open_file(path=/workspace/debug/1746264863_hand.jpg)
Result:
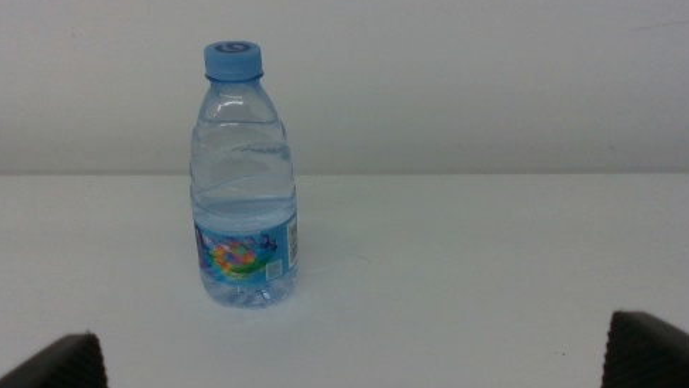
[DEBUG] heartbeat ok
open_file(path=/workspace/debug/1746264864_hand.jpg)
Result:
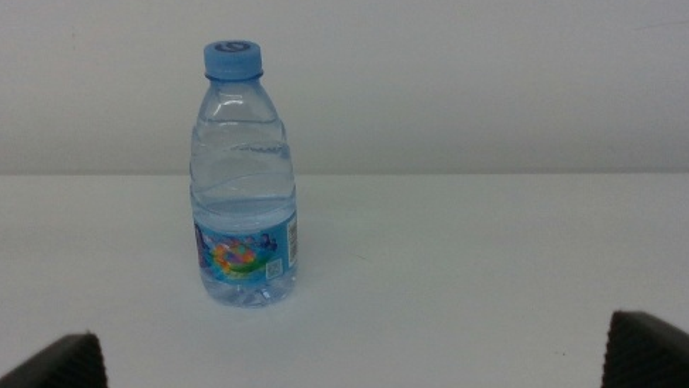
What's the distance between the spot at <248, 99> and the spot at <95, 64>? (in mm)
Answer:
303 mm
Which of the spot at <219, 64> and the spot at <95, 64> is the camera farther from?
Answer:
the spot at <95, 64>
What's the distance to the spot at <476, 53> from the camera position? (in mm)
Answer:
600 mm
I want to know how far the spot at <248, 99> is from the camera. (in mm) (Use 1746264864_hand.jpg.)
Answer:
355 mm
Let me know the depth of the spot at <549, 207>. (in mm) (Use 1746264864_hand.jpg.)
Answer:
562 mm
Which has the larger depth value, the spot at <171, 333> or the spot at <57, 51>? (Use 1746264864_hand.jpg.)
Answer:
the spot at <57, 51>
